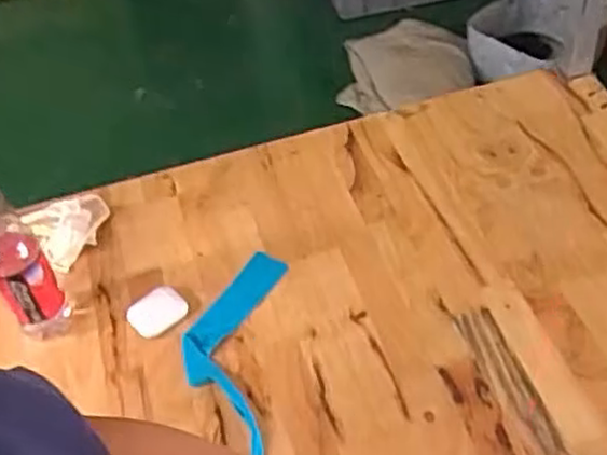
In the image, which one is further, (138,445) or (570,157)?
(570,157)

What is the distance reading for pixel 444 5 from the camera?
8.835ft

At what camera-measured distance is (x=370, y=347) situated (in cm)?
77.1

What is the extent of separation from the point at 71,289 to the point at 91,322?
1.96 inches

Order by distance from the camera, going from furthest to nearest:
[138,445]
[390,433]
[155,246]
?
[155,246] > [390,433] > [138,445]

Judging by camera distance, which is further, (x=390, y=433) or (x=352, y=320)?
(x=352, y=320)

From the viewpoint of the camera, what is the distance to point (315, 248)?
0.854 metres

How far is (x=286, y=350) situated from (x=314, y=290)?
3.05 inches

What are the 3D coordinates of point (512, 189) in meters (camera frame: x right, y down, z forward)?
(0.233, -0.043, 0.897)

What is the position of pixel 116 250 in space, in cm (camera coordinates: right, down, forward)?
(-20.2, 2.5, 88.1)

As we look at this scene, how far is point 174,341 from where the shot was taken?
2.603ft

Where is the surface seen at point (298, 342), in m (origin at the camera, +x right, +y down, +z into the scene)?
(-0.005, 0.110, 0.773)

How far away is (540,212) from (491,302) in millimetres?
132

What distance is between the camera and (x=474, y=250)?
82.4 cm

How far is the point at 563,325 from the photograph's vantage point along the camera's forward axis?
2.496 ft

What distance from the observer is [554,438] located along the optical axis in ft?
2.275

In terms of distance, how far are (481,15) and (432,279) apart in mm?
2081

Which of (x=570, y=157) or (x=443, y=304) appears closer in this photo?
(x=443, y=304)

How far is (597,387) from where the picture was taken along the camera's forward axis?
718mm

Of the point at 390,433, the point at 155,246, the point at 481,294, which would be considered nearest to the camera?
the point at 390,433

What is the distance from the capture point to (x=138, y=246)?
2.900 ft

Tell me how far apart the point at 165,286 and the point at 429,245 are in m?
0.273

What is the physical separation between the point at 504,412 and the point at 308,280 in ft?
0.770
